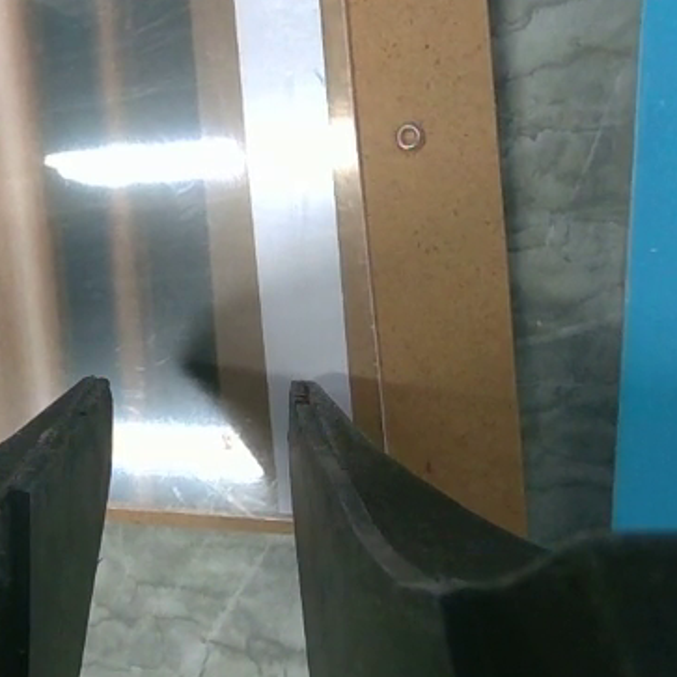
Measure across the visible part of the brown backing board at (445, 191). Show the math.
True size ≈ 2.4 cm
Endpoints: (362, 199), (499, 187)
Size in pixels = √((499 − 362)² + (199 − 187)²) = 138 px
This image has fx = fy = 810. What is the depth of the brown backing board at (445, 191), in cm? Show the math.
Depth = focal length × true size ÷ size in pixels = 810 × 2.4 ÷ 138 = 14.1 cm
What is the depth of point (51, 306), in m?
0.178
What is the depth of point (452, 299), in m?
0.141
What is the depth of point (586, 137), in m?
0.132
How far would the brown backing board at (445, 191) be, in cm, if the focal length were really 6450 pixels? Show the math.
Depth = focal length × true size ÷ size in pixels = 6450 × 2.4 ÷ 138 = 112.2 cm
